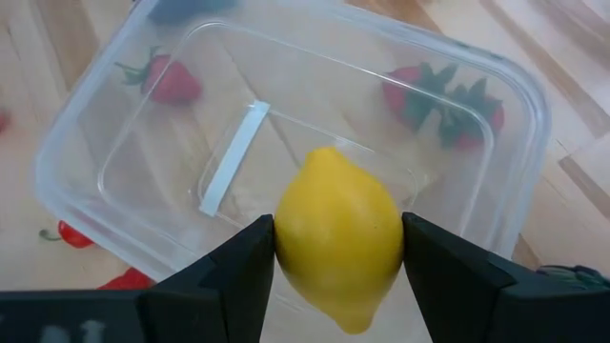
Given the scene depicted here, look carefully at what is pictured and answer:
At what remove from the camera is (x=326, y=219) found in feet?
0.294

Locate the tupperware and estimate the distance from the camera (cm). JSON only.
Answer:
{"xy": [285, 133], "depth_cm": 20.4}

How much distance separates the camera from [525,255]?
0.169 m

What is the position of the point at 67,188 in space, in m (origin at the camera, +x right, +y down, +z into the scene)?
(-0.094, 0.005, 0.119)

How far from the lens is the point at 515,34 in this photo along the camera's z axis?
0.672 ft

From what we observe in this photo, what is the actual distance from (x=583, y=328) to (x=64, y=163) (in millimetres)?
159

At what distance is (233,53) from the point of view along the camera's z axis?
227mm

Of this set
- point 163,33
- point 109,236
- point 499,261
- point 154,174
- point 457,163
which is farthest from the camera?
point 154,174

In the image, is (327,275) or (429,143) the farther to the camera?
(429,143)

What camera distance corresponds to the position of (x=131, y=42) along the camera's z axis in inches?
5.25

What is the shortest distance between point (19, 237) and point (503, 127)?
0.292m

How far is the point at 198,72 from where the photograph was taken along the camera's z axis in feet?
0.742

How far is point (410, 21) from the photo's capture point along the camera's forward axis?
21.7cm

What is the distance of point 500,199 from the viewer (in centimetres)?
10.2

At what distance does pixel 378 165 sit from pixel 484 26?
124mm

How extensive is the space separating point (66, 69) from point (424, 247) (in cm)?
29.2

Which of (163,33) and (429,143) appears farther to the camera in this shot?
(429,143)

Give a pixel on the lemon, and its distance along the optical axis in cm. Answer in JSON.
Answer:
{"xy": [339, 237], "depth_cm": 8.8}

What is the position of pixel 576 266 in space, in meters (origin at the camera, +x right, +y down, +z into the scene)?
(0.144, 0.049, 0.164)
